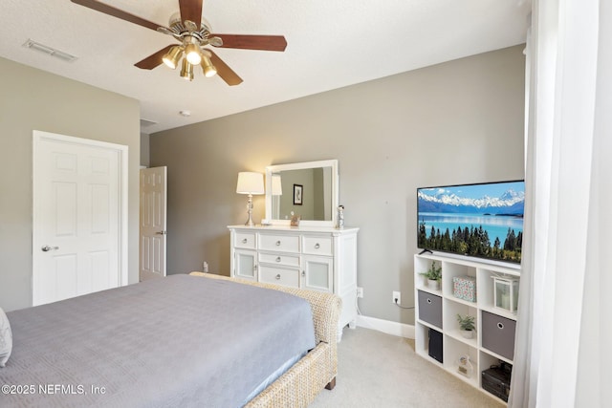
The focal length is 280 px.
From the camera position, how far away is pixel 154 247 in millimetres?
4391

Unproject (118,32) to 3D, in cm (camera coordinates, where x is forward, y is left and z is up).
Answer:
(210, 142, 130)

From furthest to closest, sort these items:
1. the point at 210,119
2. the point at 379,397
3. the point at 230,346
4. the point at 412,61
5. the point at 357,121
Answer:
the point at 210,119 → the point at 357,121 → the point at 412,61 → the point at 379,397 → the point at 230,346

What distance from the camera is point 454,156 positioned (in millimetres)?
2482

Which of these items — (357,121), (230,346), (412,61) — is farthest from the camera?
(357,121)

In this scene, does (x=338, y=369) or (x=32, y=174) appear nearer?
(x=338, y=369)

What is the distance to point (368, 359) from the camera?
90.1 inches

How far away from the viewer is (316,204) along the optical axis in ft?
10.5

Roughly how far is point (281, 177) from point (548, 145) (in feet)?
8.52

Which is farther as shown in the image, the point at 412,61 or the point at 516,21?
the point at 412,61

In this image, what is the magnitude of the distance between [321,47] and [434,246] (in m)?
1.91

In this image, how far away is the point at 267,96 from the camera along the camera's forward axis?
3.28m

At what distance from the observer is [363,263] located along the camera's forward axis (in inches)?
115

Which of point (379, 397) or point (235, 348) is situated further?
point (379, 397)

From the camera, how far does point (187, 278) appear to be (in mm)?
2074

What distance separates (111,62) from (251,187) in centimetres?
179

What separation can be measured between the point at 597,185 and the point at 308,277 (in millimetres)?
2457

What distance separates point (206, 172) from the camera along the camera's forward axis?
419cm

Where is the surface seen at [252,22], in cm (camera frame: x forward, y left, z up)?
(196, 38, 129)

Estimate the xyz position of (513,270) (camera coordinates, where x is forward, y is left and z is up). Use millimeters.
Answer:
(1729, -1295, -419)

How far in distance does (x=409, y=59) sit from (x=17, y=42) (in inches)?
127

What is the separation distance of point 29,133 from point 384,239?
11.6ft

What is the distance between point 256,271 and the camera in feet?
10.1
